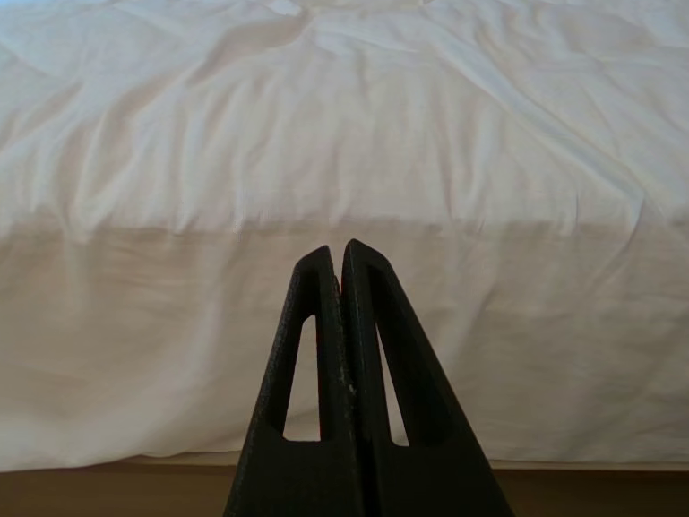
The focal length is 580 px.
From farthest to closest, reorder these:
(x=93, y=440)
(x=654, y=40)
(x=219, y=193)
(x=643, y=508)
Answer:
(x=643, y=508), (x=654, y=40), (x=93, y=440), (x=219, y=193)

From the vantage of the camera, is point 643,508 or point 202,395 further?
point 643,508

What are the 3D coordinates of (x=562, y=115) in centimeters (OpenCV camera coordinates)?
(14.1, -9.3, 40.5)

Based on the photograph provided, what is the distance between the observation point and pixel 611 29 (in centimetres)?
52.0

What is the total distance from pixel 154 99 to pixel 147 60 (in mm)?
67

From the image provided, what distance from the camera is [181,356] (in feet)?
1.284

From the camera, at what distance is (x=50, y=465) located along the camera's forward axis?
0.440m

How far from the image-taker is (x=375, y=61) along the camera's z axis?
44.9cm

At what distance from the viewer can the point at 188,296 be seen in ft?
1.214

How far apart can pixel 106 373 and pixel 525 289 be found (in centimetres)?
29.2

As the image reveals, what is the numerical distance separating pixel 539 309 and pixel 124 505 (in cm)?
59.5

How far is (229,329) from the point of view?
1.249 ft

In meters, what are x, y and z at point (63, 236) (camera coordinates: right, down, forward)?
(-0.174, -0.014, 0.349)

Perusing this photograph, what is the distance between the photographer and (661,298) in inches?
15.07

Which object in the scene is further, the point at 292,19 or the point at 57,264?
the point at 292,19

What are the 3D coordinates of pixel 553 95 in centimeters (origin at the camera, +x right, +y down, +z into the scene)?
(14.0, -11.0, 42.0)

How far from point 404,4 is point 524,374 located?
0.352 m

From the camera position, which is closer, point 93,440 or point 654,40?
point 93,440

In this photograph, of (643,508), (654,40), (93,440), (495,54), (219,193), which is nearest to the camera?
(219,193)

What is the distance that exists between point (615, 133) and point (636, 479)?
0.503 meters

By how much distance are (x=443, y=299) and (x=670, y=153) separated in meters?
0.164

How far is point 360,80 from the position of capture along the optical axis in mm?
423

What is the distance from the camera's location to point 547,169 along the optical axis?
1.235ft
